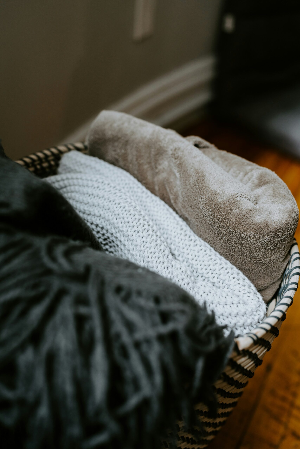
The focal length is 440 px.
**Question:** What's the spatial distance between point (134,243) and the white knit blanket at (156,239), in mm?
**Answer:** The straight-line distance between point (134,243) and the white knit blanket at (156,239) is 33 millimetres.

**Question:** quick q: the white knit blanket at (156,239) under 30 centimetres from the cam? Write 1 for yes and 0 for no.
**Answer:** 0

